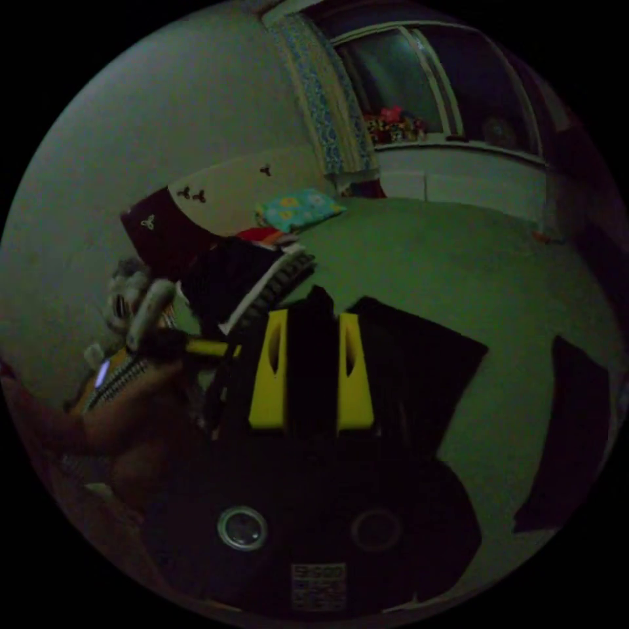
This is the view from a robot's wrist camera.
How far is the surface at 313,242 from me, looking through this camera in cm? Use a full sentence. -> The z-distance from the camera to the surface at 313,242 is 100.6 cm.
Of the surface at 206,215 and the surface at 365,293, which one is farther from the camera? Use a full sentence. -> Of the surface at 365,293 and the surface at 206,215, the more remote from the camera is the surface at 206,215.
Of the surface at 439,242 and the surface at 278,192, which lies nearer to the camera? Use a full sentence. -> Of the two, the surface at 439,242 and the surface at 278,192, the one nearest the camera is the surface at 439,242.
